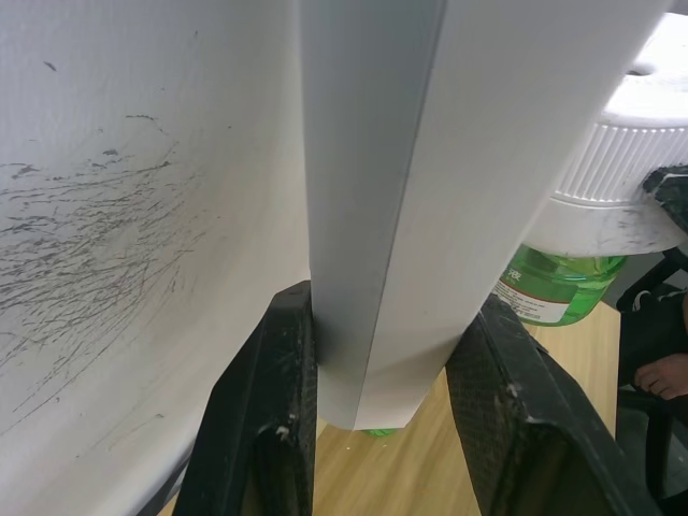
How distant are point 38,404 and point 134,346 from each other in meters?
0.037

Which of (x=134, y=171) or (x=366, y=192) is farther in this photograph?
(x=134, y=171)

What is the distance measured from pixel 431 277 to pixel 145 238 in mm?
104

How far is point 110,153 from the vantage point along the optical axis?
0.102 meters

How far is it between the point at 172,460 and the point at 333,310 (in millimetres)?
271

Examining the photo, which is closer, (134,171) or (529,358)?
(529,358)

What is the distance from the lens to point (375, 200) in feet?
0.174

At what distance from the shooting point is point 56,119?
8.6cm

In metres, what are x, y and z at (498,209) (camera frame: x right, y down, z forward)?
(0.020, -0.006, 0.054)

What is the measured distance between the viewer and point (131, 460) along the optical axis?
0.717 ft

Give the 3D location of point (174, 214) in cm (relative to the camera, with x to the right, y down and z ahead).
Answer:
(-5.6, -1.4, 13.9)

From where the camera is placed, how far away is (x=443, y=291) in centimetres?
6.3

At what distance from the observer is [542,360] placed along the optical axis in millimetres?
64

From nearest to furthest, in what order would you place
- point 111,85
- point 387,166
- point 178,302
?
point 387,166 → point 111,85 → point 178,302

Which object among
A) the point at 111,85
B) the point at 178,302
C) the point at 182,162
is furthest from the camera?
the point at 178,302

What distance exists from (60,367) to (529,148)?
142 millimetres

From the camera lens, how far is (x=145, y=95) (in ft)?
0.339

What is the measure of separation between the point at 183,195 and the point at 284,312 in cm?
8.1

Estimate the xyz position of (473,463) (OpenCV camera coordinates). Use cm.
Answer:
(2.2, 3.5, 7.2)

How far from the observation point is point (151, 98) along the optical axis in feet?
0.345

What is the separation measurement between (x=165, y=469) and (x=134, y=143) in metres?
0.246

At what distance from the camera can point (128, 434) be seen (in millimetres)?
199

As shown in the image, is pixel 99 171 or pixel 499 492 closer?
pixel 499 492
